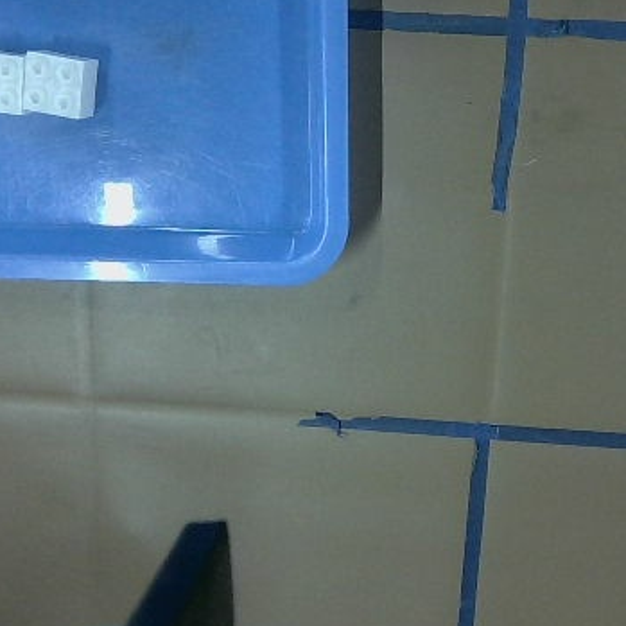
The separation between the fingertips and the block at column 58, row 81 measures 38.4 centimeters.
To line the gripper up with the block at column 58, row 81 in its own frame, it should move 20.8 centimeters to the left and 11.4 centimeters up.
